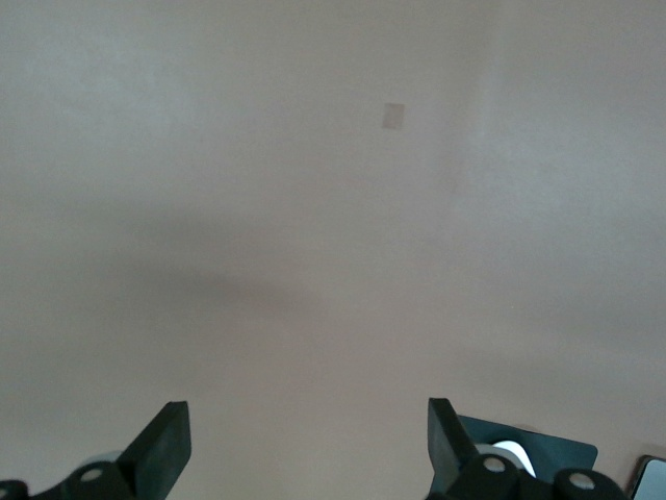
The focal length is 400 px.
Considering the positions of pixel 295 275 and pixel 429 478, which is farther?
pixel 429 478

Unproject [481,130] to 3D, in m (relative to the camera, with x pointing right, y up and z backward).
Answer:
(0.173, 0.147, -0.478)

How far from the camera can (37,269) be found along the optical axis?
0.527 metres

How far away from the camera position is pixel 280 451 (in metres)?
0.559

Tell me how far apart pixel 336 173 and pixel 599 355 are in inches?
16.23

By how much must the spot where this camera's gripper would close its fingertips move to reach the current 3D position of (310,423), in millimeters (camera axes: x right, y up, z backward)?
(-25, -168, -385)

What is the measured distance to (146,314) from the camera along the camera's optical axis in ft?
1.745

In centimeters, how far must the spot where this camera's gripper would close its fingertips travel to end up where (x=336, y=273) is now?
35.1

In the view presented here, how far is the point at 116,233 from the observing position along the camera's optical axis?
0.515 metres

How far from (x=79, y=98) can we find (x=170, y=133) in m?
0.118

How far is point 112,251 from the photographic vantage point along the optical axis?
0.519 meters

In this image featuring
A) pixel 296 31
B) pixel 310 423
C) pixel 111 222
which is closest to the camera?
pixel 296 31

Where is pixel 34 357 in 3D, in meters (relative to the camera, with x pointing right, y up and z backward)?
(-0.414, -0.142, -0.548)

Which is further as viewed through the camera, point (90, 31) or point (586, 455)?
point (586, 455)

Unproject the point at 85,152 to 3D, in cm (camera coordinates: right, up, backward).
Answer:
(-31.3, 12.7, -49.9)

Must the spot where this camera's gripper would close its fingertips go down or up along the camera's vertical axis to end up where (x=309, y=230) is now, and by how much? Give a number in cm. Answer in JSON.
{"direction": "up", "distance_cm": 9.2}

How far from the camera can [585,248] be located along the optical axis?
496 millimetres

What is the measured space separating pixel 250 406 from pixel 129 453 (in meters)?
0.463

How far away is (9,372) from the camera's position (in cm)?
55.3

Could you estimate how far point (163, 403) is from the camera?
21.77 inches

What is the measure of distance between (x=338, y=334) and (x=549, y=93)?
0.388 metres

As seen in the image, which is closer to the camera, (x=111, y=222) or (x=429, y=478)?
(x=111, y=222)

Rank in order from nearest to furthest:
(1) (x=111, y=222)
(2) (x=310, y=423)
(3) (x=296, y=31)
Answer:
(3) (x=296, y=31) < (1) (x=111, y=222) < (2) (x=310, y=423)

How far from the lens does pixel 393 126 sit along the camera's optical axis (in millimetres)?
481

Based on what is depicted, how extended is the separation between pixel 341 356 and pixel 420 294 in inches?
5.20

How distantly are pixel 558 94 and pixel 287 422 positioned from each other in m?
0.536

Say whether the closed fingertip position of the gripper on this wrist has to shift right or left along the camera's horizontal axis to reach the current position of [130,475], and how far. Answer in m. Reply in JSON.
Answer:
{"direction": "left", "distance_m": 0.047}
